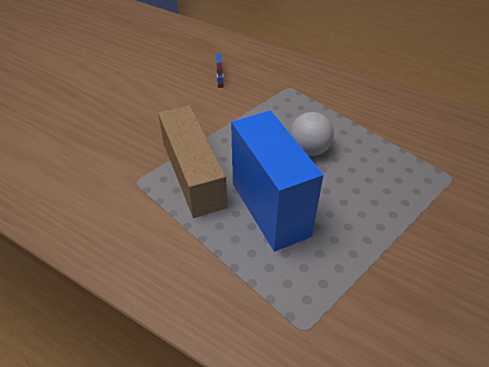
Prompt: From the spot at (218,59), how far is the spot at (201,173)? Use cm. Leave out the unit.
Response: 33.7

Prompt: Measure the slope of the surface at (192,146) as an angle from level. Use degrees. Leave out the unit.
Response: 0

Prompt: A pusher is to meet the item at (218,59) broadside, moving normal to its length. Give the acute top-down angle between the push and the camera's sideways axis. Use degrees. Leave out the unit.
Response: 4

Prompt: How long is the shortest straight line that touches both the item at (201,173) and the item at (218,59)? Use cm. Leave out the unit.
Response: 13.8

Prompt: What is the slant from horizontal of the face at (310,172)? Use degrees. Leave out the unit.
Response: 0

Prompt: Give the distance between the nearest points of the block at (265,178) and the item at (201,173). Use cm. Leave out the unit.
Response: 2.2

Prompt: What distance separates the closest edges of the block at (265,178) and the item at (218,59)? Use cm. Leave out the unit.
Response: 22.7

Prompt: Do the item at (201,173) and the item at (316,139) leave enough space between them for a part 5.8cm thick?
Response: yes

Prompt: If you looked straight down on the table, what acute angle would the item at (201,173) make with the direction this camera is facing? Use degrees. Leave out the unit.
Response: 21

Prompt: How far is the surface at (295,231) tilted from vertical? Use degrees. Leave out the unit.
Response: 0

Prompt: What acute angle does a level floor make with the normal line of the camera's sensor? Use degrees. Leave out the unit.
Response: 47

